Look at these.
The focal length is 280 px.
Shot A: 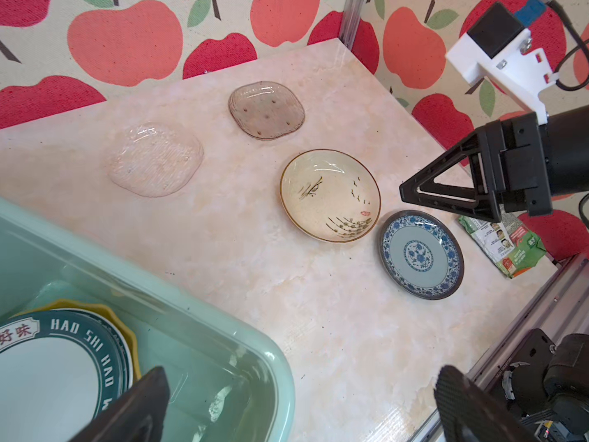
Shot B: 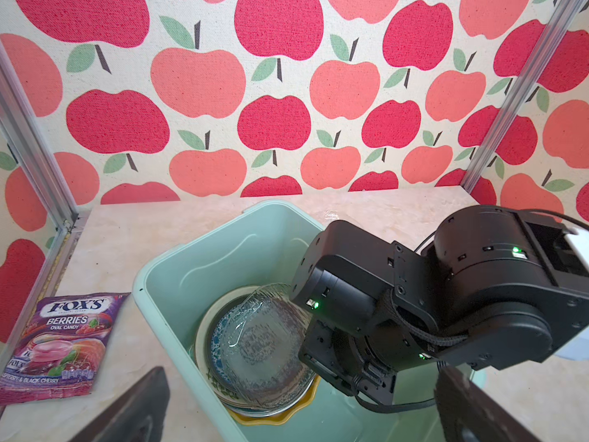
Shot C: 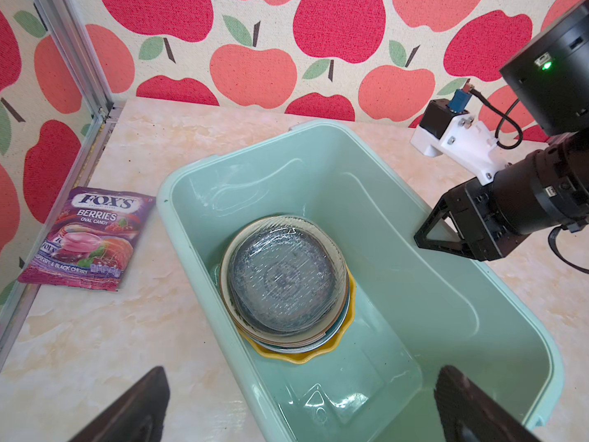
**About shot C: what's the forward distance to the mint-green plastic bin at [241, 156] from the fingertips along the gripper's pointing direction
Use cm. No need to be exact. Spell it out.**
twenty-six centimetres

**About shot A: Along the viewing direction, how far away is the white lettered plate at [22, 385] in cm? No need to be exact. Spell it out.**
twenty-nine centimetres

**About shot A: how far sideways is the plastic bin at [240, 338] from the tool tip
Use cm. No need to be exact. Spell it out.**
left: four centimetres

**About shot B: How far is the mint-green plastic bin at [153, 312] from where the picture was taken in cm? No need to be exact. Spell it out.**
twenty-nine centimetres

